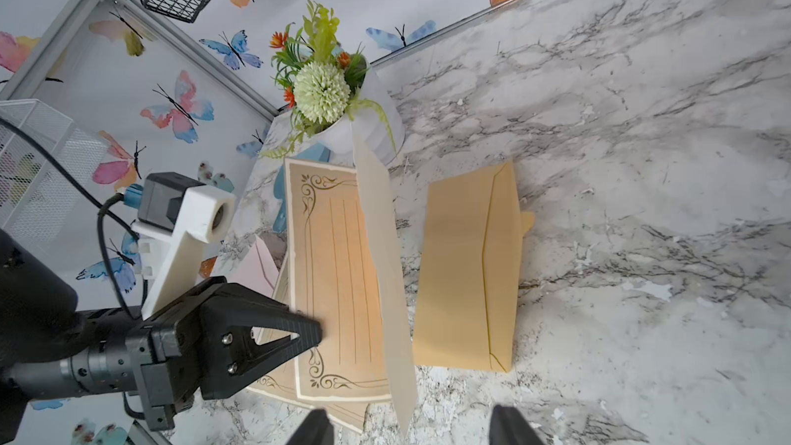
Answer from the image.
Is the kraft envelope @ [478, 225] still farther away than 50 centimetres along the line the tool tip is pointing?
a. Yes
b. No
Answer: b. No
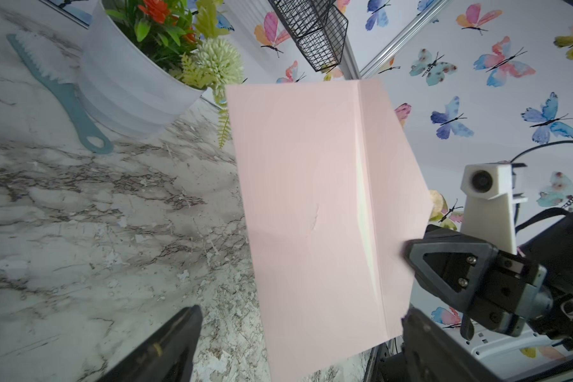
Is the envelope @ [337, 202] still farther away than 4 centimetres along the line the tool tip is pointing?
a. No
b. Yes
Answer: b. Yes
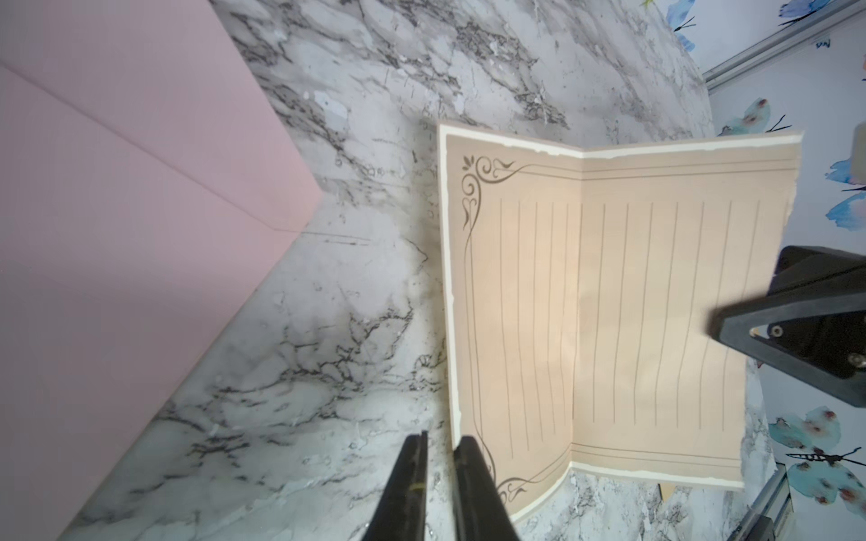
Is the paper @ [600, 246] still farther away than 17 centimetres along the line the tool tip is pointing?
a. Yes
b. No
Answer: b. No
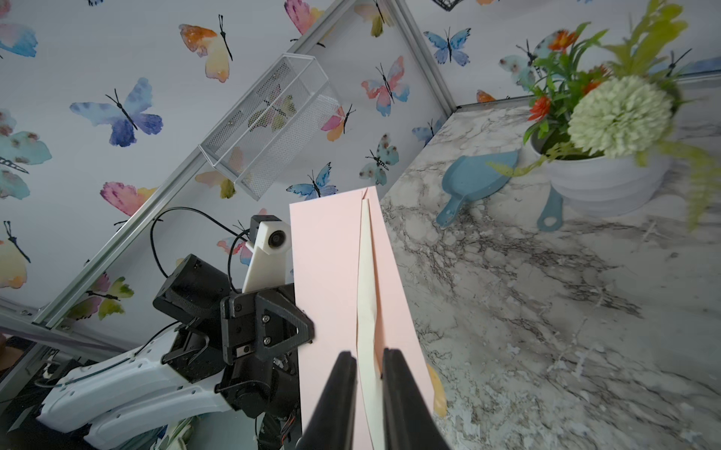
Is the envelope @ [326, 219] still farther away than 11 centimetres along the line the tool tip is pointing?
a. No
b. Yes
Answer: b. Yes
